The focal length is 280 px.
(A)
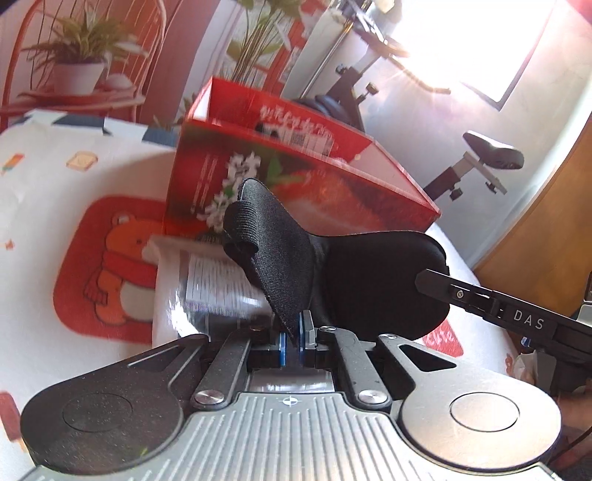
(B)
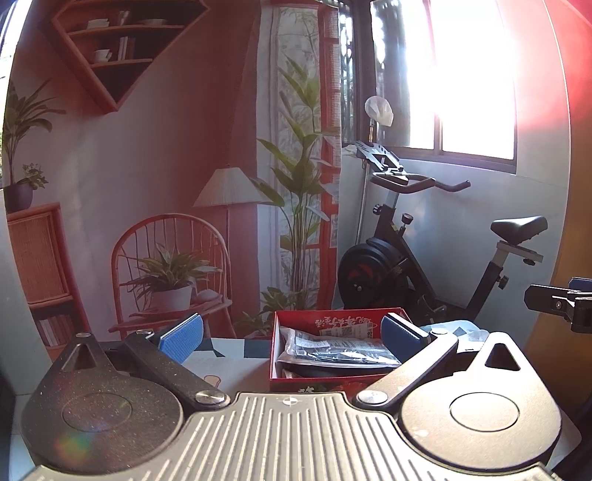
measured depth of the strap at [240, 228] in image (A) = 11.3 centimeters
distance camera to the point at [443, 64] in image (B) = 118.3 centimeters
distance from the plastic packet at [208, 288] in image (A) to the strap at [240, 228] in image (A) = 11.7 centimeters
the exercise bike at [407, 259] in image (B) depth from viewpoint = 121.0 centimeters
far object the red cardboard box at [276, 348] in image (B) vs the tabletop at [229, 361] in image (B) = the tabletop
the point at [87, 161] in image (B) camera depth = 60.7 centimeters
